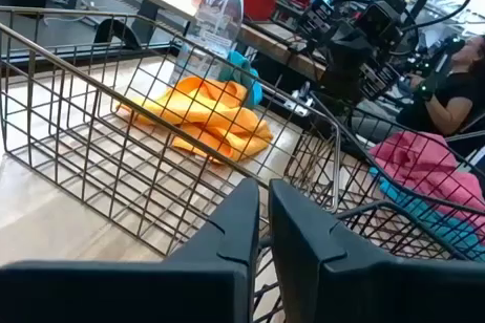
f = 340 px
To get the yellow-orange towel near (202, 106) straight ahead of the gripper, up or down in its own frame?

Down.

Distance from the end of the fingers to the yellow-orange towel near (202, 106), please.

Approximately 40.6 cm.

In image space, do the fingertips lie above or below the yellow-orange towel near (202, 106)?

Below.

